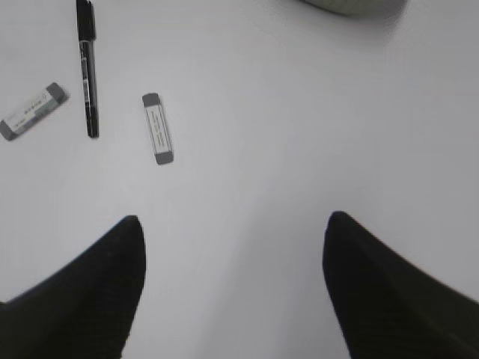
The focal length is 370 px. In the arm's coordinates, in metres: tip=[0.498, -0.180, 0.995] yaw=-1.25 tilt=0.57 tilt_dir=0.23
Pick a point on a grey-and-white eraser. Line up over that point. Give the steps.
Grey-and-white eraser: pixel (47, 100)
Going straight down, the gripper lands at: (218, 228)
Error right in the image ≈ -0.151 m
Error up in the image ≈ 0.113 m
Image right, in the arm's axes = (cos(yaw), sin(yaw)) = (cos(-1.25), sin(-1.25)) = (0.315, -0.949)
Image up, in the arm's axes = (-sin(yaw), cos(yaw)) = (0.949, 0.315)
Move = error right * image right + error up * image up = -0.151 * (0.315, -0.949) + 0.113 * (0.949, 0.315) = (0.060, 0.179) m
Target = tip + move = (0.498, -0.180) + (0.060, 0.179) = (0.558, -0.001) m
Distance to move = sqrt(0.060^2 + 0.179^2) = 0.189 m
Already lined up (within 0.02 m)? 0.189 >= 0.02, so no
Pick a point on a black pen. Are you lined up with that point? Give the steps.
Black pen: pixel (85, 18)
Going straight down, the gripper lands at: (218, 228)
Error right in the image ≈ -0.124 m
Error up in the image ≈ 0.196 m
Image right, in the arm's axes = (cos(yaw), sin(yaw)) = (cos(-1.25), sin(-1.25)) = (0.315, -0.949)
Image up, in the arm's axes = (-sin(yaw), cos(yaw)) = (0.949, 0.315)
Move = error right * image right + error up * image up = -0.124 * (0.315, -0.949) + 0.196 * (0.949, 0.315) = (0.147, 0.179) m
Target = tip + move = (0.498, -0.180) + (0.147, 0.179) = (0.645, -0.001) m
Distance to move = sqrt(0.147^2 + 0.179^2) = 0.232 m
Lined up (within 0.02 m)? 0.232 >= 0.02, so no
